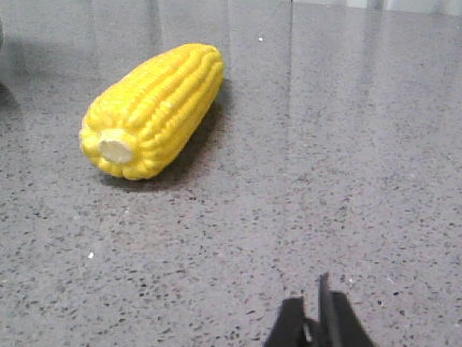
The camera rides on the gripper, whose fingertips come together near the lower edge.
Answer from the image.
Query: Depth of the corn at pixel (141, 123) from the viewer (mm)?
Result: 269 mm.
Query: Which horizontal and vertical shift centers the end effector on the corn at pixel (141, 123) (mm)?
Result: 88 mm left and 9 mm up.
